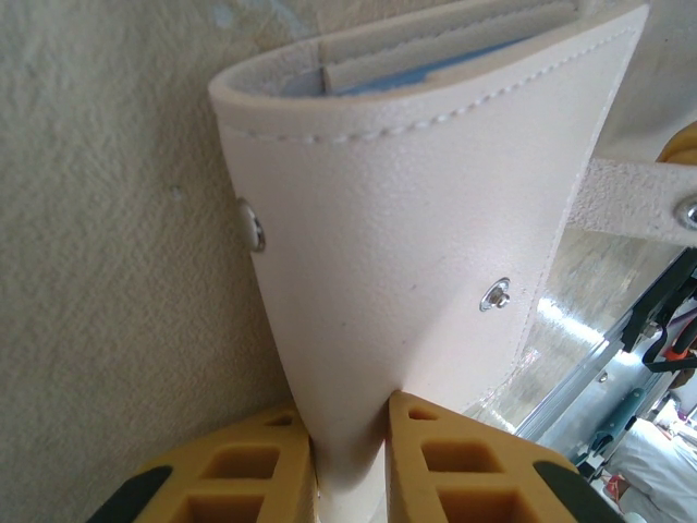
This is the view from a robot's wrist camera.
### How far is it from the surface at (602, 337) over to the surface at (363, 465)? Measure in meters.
0.278 meters

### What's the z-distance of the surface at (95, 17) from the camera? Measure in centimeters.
4.0 centimeters

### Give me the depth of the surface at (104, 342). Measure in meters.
0.057 meters

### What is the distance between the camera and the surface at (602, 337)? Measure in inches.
11.7 inches

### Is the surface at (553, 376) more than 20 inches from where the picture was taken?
no

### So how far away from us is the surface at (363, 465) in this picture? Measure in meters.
0.083 meters

